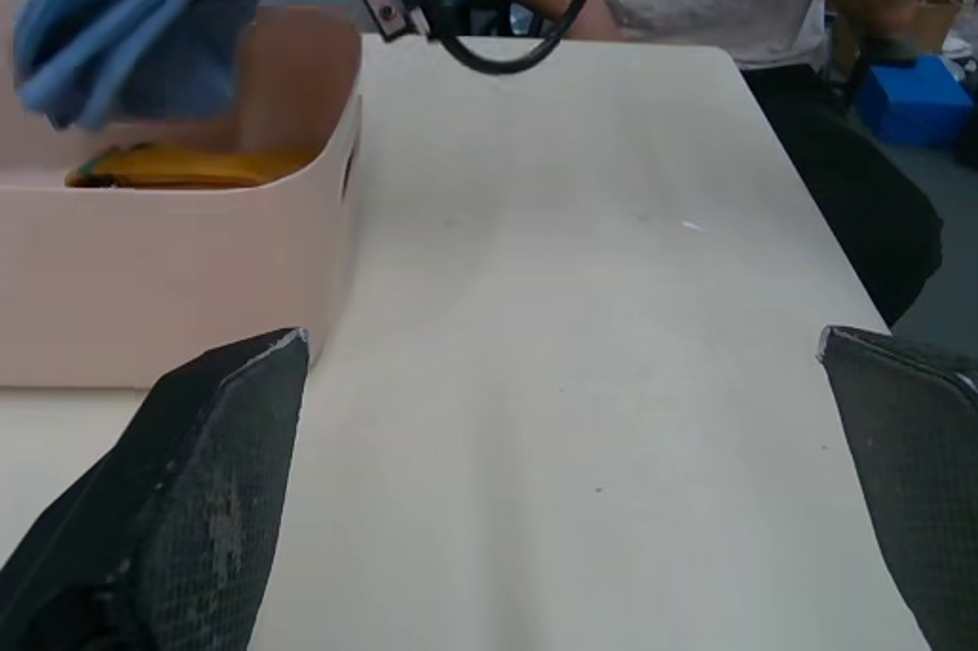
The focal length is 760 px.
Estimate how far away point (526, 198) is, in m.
0.41
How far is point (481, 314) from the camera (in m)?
0.33
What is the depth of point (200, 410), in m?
0.07
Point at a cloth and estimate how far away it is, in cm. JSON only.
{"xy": [116, 40], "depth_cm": 23.7}
